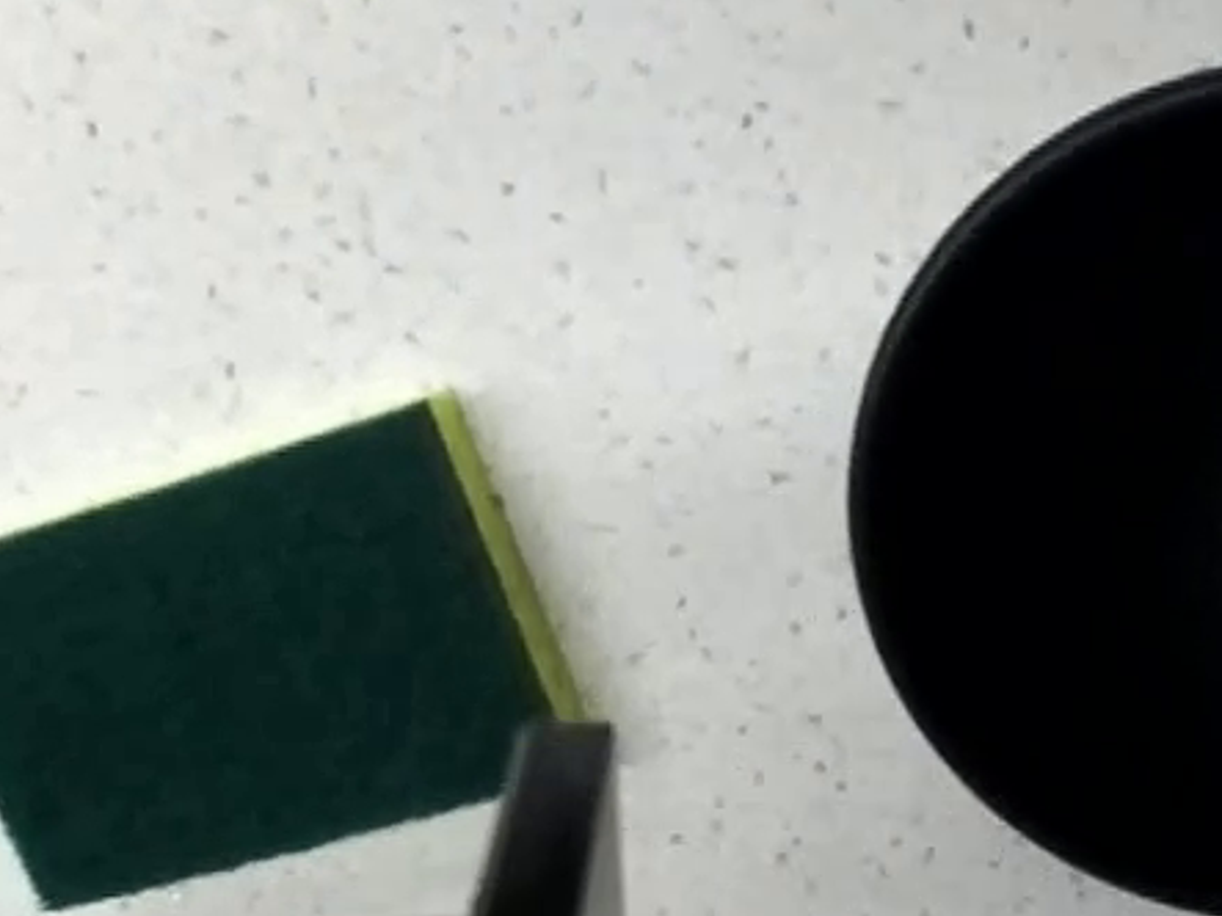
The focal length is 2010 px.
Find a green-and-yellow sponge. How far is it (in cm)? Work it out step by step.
Pixel: (244, 660)
Edge pixels: (181, 482), (301, 849)
Size in pixels = sqrt((301 - 181)^2 + (849 - 482)^2) = 386 px
Physical size: about 7.0 cm
Distance = focal length * physical size / size in pixels = 2010 * 7.0 / 386 = 36.5 cm
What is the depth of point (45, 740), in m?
0.37
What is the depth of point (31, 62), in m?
0.35
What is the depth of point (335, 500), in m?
0.34
